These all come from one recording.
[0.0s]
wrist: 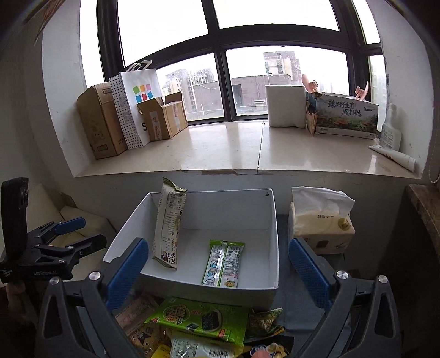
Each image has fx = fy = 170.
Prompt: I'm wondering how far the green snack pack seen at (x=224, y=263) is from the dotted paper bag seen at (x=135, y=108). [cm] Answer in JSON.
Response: {"result_cm": 76}

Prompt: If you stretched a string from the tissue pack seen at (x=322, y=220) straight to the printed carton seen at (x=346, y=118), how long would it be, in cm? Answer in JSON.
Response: {"result_cm": 48}

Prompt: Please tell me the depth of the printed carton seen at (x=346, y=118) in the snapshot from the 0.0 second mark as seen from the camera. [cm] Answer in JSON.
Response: {"result_cm": 46}

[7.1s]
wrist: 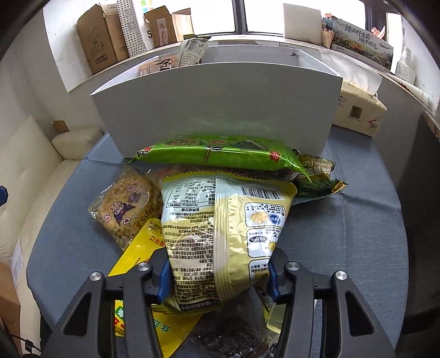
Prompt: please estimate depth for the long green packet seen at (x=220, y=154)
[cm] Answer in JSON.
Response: {"result_cm": 12}

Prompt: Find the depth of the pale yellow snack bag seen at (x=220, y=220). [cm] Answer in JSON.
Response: {"result_cm": 9}

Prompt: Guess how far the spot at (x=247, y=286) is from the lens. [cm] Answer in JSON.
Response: {"result_cm": 8}

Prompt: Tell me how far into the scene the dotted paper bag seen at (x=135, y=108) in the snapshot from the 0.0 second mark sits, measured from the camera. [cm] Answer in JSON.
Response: {"result_cm": 67}

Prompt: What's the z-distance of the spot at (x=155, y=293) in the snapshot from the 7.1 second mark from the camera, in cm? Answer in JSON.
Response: {"result_cm": 6}

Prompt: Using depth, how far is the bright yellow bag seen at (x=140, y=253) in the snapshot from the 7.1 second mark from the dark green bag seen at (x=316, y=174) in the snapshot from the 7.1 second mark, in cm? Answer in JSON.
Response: {"result_cm": 18}

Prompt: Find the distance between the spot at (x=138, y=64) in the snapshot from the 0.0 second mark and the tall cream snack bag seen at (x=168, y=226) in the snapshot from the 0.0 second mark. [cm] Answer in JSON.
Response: {"result_cm": 83}

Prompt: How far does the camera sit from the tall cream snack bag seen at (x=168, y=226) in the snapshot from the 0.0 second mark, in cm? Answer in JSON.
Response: {"result_cm": 32}

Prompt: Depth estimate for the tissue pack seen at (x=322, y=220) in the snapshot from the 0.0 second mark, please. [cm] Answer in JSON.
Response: {"result_cm": 28}

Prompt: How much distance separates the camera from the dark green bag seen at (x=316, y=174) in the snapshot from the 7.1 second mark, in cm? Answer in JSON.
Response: {"result_cm": 14}

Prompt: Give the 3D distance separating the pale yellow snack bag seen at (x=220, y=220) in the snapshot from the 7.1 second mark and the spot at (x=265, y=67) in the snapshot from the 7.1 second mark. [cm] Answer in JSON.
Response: {"result_cm": 12}

